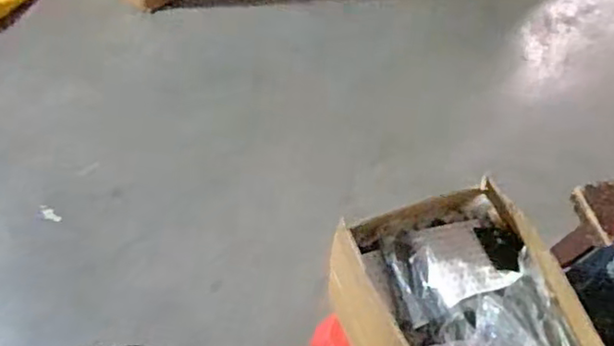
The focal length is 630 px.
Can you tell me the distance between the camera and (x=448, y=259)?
86.2cm

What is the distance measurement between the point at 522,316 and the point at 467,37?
2.02m

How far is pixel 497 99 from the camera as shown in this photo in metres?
2.52

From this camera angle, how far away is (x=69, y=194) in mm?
1911

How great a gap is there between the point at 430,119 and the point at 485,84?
0.885 ft

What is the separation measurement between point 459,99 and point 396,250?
1800 millimetres

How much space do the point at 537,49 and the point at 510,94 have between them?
0.652 feet

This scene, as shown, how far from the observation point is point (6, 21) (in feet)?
8.40

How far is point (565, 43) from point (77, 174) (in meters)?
1.86

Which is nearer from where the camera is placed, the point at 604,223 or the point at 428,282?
the point at 428,282

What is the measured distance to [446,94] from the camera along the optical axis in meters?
2.56

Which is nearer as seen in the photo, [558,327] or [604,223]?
[558,327]

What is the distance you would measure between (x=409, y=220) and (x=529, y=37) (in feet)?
6.22

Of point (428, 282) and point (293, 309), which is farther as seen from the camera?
point (293, 309)

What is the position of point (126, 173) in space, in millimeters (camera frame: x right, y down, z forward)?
(-574, 8, 2094)

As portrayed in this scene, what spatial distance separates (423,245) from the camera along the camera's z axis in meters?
0.85

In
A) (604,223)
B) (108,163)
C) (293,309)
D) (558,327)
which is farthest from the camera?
(108,163)

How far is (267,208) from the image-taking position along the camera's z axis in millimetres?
1683

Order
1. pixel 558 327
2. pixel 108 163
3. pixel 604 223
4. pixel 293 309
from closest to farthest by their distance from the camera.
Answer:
pixel 558 327, pixel 604 223, pixel 293 309, pixel 108 163

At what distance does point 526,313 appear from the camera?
80.7 cm

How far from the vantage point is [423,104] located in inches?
100.78

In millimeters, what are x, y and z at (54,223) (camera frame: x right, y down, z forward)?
(-723, 152, 1883)

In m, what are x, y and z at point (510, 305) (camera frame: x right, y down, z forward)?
(0.275, 0.178, 0.812)
